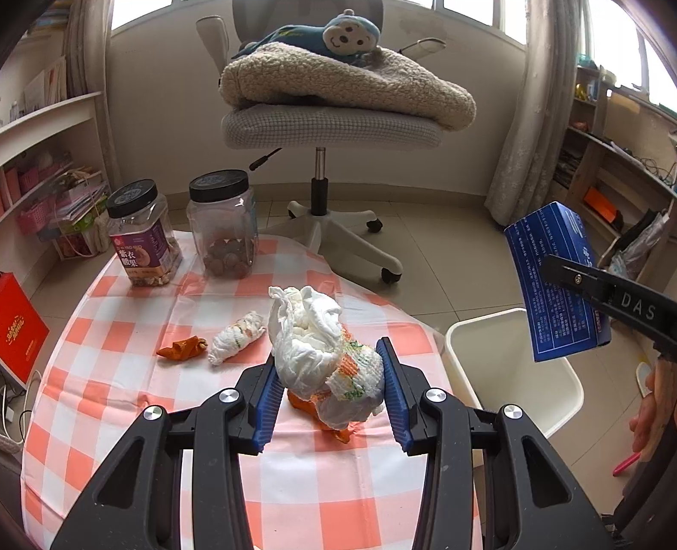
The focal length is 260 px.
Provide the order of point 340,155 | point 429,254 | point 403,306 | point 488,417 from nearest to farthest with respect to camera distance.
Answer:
1. point 488,417
2. point 403,306
3. point 429,254
4. point 340,155

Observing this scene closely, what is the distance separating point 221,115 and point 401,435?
1.262 meters

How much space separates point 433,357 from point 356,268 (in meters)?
0.564

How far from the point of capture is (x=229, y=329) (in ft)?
0.994

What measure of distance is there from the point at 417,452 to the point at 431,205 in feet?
4.694

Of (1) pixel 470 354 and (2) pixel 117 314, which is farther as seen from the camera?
(1) pixel 470 354

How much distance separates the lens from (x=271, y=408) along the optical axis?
0.083 meters

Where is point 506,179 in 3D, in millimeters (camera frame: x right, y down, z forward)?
(837, -477, 1058)

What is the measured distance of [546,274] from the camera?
0.455 feet

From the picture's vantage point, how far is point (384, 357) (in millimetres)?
101

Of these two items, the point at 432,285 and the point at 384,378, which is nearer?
the point at 384,378

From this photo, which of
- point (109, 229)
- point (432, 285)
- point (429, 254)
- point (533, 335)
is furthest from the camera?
point (429, 254)

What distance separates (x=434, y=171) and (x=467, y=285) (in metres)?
0.697

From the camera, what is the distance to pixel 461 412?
65mm

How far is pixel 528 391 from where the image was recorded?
1.242 feet

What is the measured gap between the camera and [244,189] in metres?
0.354

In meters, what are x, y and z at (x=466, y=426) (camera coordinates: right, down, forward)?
(0.036, 0.043, 0.059)

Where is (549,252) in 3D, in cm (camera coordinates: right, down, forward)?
(14.9, -1.7, 14.2)

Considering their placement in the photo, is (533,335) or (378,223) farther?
(378,223)

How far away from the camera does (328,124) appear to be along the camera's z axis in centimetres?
38.9

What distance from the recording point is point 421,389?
3.18 inches

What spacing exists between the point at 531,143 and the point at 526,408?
1.138 meters

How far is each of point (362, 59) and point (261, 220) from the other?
0.795 m
